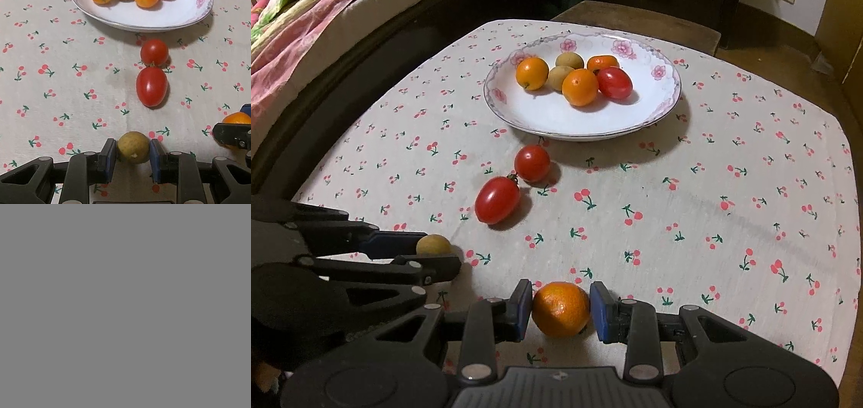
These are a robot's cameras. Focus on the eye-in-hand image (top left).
Relative to the camera, pixel [27, 126] is deeper than the small tan longan at pixel [133, 147] by 1.3 inches.
The distance from the camera to pixel [28, 9] comes out to 10.1 inches.
A straight line from the cherry-print tablecloth at pixel [23, 81] to pixel [63, 160] would be 3.8 inches long.
Taking the white flowered plate at pixel [140, 28] as the reference, pixel [141, 16] is farther away by 2.0 inches.
Seen from the camera, the cherry-print tablecloth at pixel [23, 81] lies at a depth of 7.9 inches.
Measured from the camera, the farther of pixel [12, 10] and pixel [189, 23] is pixel [12, 10].
Along the camera's viewing axis, pixel [63, 160] is 6.7 inches out.
